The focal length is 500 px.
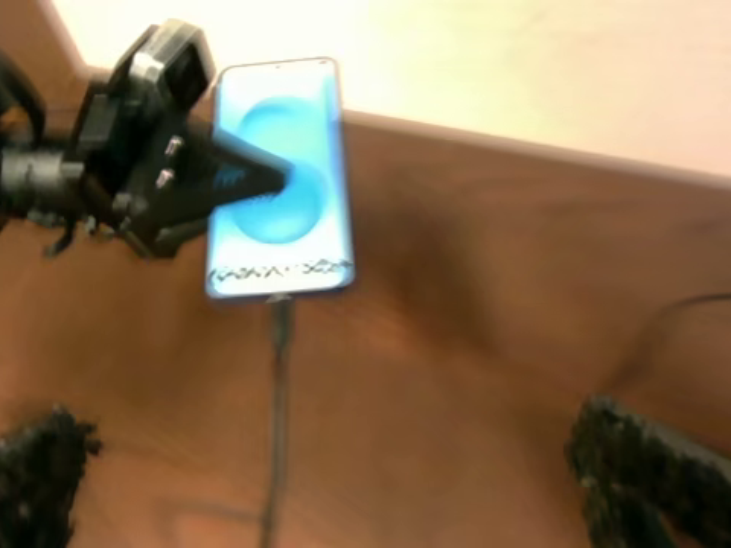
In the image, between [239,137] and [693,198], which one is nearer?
[239,137]

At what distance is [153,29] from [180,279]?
0.33 metres

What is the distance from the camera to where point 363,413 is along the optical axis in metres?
0.45

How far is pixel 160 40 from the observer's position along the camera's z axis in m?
0.28

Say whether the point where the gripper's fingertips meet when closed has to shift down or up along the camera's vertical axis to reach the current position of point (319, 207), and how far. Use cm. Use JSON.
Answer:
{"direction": "up", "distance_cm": 6.9}

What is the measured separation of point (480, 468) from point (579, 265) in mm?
237

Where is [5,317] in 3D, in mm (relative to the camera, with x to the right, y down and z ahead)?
(-430, 52, 546)

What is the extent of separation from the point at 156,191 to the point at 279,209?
0.06 meters

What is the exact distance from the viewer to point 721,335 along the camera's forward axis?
46.8 centimetres

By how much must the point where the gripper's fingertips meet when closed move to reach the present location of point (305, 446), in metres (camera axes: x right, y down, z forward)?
(-0.043, 0.117, 0.336)

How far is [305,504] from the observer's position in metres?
0.40

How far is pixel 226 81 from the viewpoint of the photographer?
0.29 meters

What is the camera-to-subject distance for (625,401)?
0.44 m

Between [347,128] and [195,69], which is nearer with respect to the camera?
[195,69]

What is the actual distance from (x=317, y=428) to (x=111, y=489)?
0.19m

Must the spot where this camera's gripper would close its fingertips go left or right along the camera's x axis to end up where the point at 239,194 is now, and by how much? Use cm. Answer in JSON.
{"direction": "left", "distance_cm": 5.5}

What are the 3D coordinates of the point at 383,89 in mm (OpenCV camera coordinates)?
(23, -258, 692)

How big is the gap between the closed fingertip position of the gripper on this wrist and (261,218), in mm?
174

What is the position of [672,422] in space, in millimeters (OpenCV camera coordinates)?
(246, 120, 424)

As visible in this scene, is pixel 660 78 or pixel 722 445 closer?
pixel 722 445

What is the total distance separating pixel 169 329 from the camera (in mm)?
518

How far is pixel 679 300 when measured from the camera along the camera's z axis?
49.3 centimetres

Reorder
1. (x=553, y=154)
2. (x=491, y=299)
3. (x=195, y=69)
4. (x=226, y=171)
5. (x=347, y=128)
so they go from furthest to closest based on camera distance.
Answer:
(x=347, y=128), (x=553, y=154), (x=491, y=299), (x=195, y=69), (x=226, y=171)

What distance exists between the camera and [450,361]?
0.47 m

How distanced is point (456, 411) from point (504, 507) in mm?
83

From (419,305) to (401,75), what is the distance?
33.4cm

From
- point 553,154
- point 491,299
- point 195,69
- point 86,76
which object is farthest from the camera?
point 86,76
